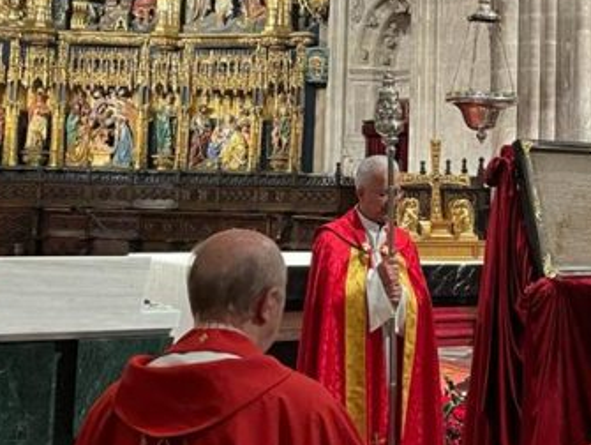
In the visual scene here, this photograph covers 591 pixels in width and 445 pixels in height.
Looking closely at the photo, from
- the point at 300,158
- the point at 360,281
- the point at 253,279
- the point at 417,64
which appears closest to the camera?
the point at 253,279

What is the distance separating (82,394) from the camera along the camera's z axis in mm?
4596

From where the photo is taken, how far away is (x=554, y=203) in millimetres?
5362

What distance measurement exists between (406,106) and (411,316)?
38.2 ft

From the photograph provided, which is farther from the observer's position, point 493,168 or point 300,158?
point 300,158

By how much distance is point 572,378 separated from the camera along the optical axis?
4.99m

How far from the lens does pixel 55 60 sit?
19.5 m

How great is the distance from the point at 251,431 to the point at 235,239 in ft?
1.30

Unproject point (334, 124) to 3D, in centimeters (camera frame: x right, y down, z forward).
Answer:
(58, -146, 1889)

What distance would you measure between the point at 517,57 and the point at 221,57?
7.35m

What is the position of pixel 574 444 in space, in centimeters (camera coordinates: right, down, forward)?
(109, 87, 498)

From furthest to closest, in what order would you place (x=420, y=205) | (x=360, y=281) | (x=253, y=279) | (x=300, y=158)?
(x=300, y=158) → (x=420, y=205) → (x=360, y=281) → (x=253, y=279)

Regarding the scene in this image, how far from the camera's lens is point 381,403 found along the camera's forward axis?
209 inches

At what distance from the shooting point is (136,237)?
1756 centimetres

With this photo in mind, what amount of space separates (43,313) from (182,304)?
1488mm

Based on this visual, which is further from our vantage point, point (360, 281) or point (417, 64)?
point (417, 64)

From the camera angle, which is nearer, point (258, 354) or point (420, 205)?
point (258, 354)

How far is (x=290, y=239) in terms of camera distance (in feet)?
55.8

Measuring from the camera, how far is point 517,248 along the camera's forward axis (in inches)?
209

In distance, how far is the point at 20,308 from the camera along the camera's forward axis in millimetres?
4431

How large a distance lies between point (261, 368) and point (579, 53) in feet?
35.6

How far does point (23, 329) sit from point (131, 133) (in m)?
15.5

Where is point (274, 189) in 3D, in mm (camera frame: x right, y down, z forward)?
(-280, -446, 17310)
